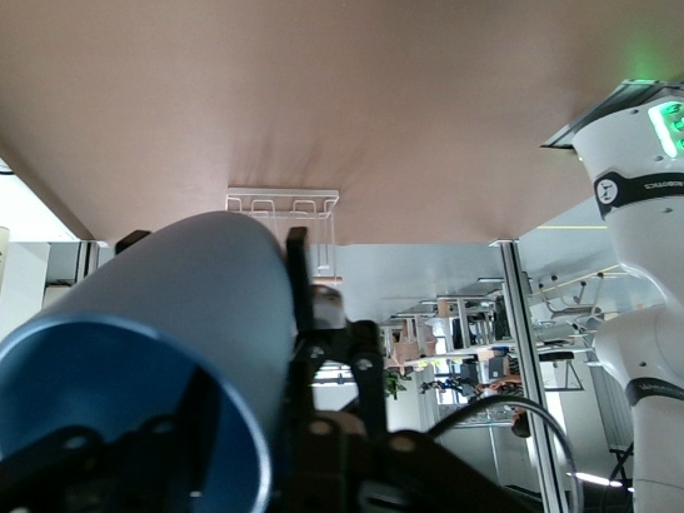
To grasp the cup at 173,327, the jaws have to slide left.
